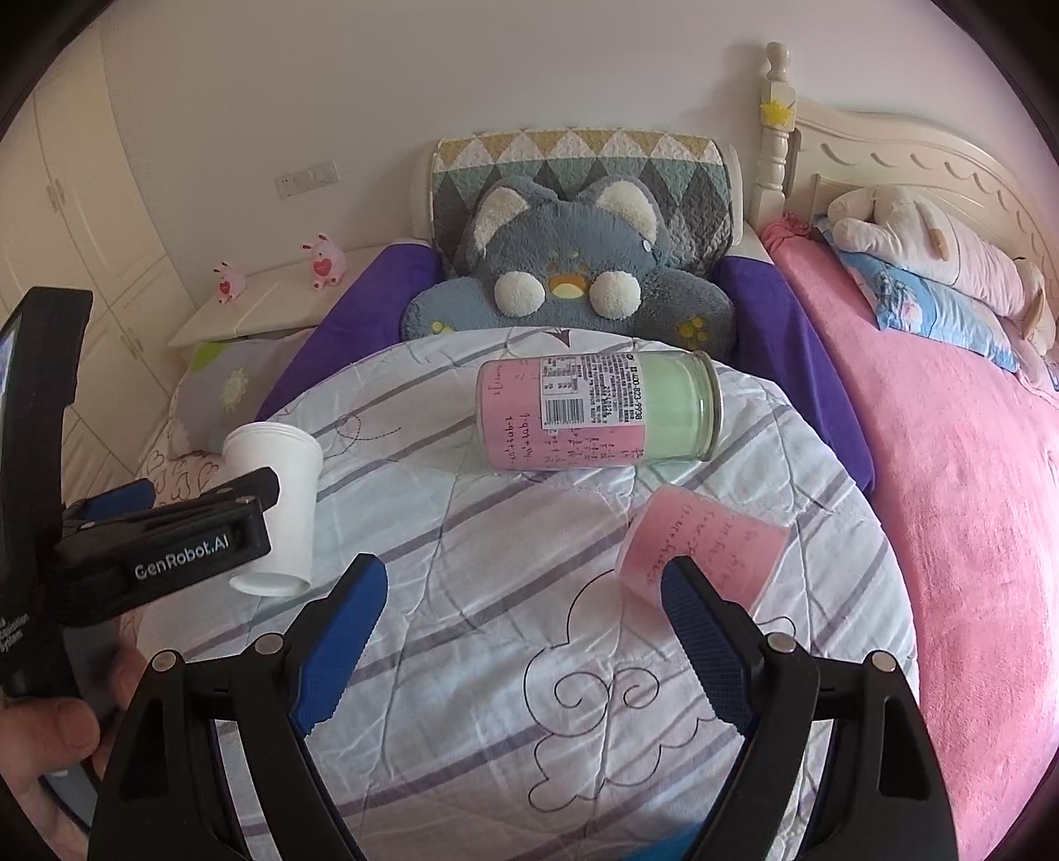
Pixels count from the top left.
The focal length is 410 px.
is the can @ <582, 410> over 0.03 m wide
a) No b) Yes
b)
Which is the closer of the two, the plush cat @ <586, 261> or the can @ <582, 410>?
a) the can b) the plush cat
a)
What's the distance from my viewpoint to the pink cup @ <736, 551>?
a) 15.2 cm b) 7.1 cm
a)
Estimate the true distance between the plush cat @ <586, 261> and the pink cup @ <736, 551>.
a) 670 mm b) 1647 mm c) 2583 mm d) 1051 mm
a)
